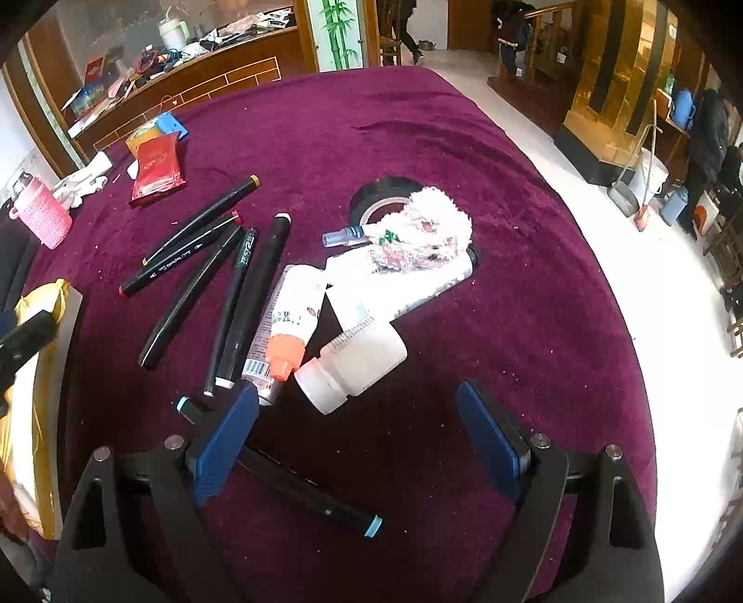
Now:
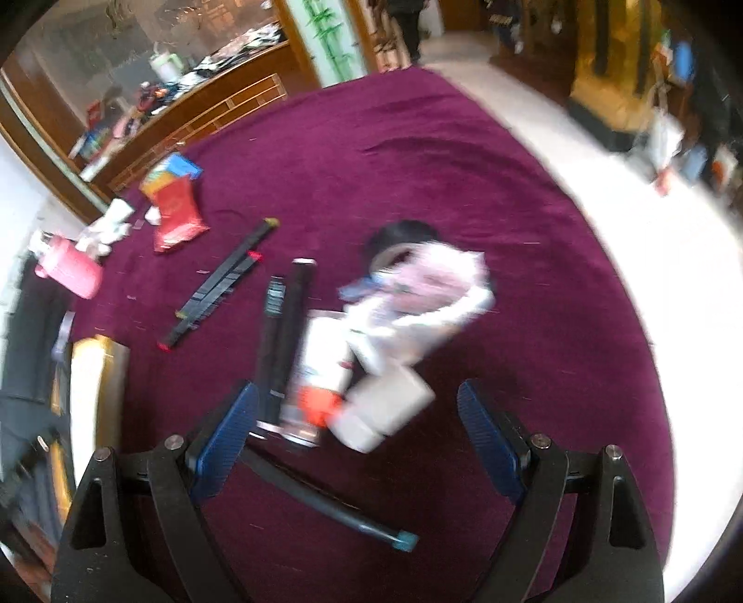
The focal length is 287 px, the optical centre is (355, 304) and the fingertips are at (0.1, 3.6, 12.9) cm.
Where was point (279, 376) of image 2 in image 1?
[244, 329]
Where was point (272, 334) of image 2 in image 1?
[241, 285]
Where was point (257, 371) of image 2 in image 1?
[222, 321]
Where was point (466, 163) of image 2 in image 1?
[458, 151]
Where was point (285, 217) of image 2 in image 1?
[270, 179]
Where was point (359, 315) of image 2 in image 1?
[336, 266]
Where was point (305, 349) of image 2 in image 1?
[276, 299]
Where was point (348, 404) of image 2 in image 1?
[317, 359]
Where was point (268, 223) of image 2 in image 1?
[251, 180]
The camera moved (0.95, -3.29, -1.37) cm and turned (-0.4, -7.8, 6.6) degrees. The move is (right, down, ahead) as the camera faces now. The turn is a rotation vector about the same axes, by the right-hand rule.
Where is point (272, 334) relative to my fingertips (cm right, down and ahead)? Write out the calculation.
Same point in image 1: (241, 285)
Lens distortion: small
With the camera's turn undone = (241, 285) rotated by (0.4, 7.8, -6.6) degrees = (283, 294)
Shift in y = 294 − 334 = -40 px
Pixels from centre = 294 − 304 = -10 px
Depth = (focal length × move down − pixels from centre × move ahead) ÷ shift = (287 × (-3.29) − (-10) × (-1.37)) ÷ (-40) = (-944.23 − 13.7) ÷ (-40) = -957.93 ÷ (-40) = 23.9 cm
Right of the camera ≈ -7.2 cm
Down from the camera ≈ 2.6 cm
Offset = (right, down, depth) − fingertips = (-7.2, 2.6, 23.9) − (0.1, 3.6, 12.9) = (-7.3, -1.0, 11.0) cm
Between the fingers? no
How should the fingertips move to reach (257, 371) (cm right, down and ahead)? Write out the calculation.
Same point in image 1: (222, 321)
Lens distortion: small
With the camera's turn undone = (222, 321) rotated by (0.4, 7.8, -6.6) degrees = (269, 330)
Shift in y = 330 − 371 = -41 px
Pixels from centre = 330 − 304 = 26 px
Depth = (focal length × move down − pixels from centre × move ahead) ÷ shift = (287 × (-3.29) − 26 × (-1.37)) ÷ (-41) = (-944.23 − (-35.62)) ÷ (-41) = -908.61 ÷ (-41) = 22.2 cm
Right of the camera ≈ -8.0 cm
Down from the camera ≈ 5.5 cm
Offset = (right, down, depth) − fingertips = (-8.0, 5.5, 22.2) − (0.1, 3.6, 12.9) = (-8.1, 1.9, 9.3) cm
Between the fingers? no
